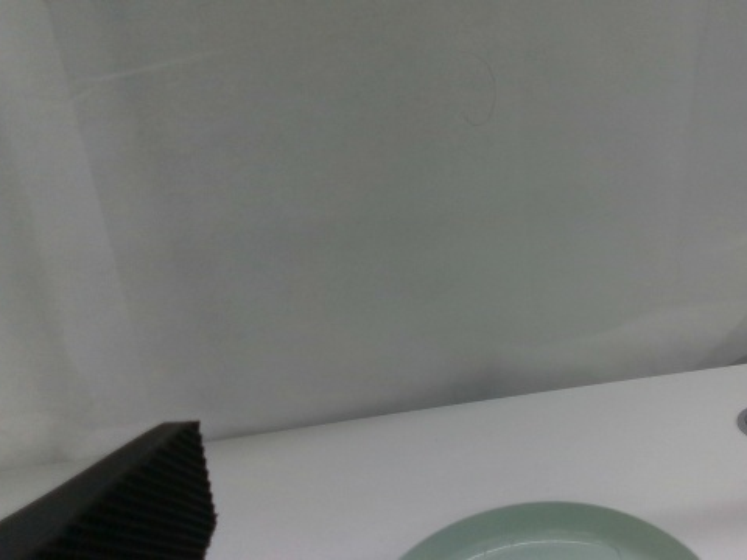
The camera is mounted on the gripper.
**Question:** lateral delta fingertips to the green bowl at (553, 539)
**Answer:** 0.038 m right

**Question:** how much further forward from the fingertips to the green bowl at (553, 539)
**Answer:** Roughly 0.236 m

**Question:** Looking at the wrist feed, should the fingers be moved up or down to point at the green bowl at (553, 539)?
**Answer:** Down

